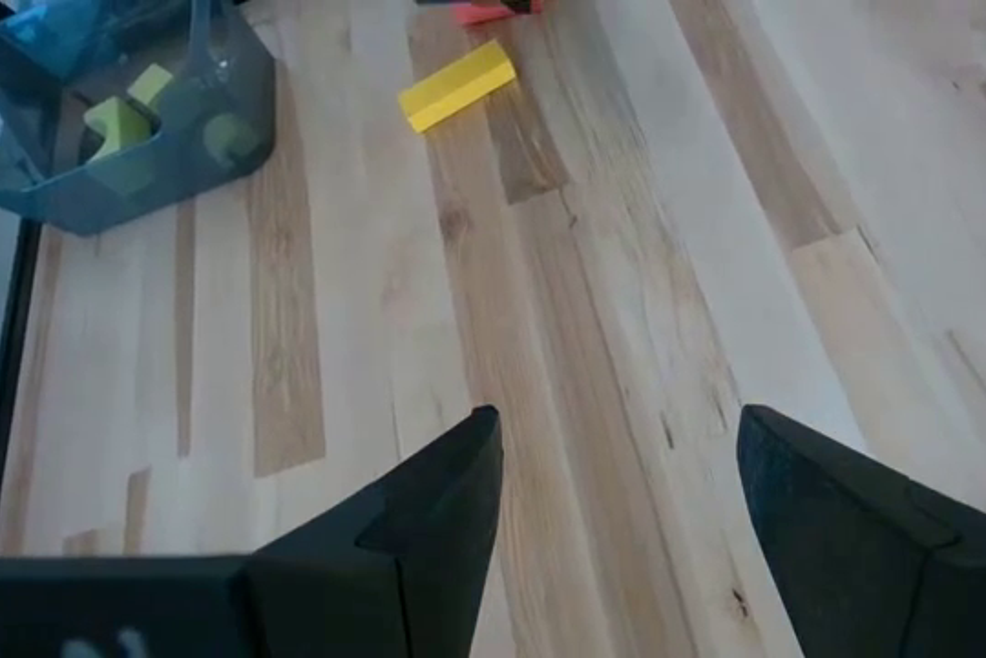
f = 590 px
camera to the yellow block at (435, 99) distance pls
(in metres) 0.377m.
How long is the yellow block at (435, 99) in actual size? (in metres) 0.073m.
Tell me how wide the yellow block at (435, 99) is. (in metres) 0.029m.
